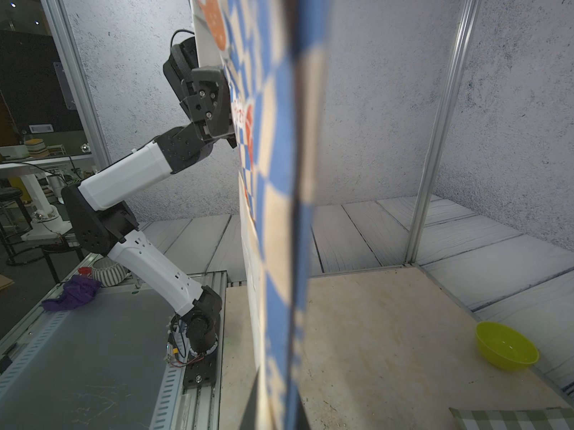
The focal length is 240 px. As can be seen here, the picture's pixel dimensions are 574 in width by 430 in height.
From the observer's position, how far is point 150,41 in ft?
1.852

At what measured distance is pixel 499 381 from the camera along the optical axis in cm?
50.1

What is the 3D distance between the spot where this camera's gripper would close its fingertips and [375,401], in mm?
504

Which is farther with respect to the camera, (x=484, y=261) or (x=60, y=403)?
(x=484, y=261)

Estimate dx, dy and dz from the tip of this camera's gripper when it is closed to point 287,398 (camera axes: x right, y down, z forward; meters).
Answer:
(0.004, -0.007, -0.026)

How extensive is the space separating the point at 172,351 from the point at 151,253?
9.63 inches

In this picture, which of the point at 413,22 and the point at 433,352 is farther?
the point at 413,22

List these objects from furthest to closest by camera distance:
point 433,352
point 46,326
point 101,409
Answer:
point 46,326, point 433,352, point 101,409

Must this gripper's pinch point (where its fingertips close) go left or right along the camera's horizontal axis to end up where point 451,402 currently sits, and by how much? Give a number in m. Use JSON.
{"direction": "right", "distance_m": 0.322}

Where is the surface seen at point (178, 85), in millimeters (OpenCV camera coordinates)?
(-157, -173, 349)

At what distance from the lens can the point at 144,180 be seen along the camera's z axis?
15.90 inches

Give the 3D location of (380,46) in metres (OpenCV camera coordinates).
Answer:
(0.242, -0.407, 0.665)

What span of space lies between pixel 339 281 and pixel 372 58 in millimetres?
604

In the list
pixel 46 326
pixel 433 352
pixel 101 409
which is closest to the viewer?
pixel 101 409

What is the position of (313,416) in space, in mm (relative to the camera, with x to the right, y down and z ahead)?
(49, 359, 442)

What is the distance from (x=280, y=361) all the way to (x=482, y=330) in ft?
2.373

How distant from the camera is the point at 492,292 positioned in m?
0.645

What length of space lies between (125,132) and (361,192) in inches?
28.20

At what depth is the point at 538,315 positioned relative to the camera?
54.7cm

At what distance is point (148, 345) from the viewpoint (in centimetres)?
56.8

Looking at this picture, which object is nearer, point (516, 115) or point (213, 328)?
point (213, 328)

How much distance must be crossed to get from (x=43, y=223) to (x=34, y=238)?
71 millimetres

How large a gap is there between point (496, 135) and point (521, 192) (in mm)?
146

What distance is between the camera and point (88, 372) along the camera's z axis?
0.508 m

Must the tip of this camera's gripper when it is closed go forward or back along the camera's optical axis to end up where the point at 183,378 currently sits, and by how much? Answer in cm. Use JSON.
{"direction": "forward", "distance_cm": 40.4}

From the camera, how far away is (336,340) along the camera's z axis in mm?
588

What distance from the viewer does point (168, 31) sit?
564 mm
